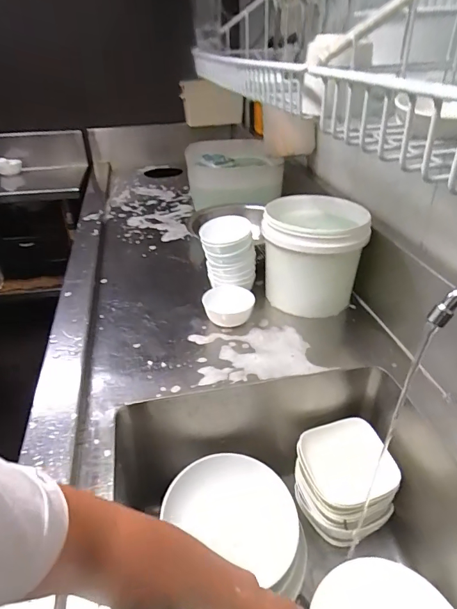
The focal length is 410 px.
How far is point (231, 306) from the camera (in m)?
0.836
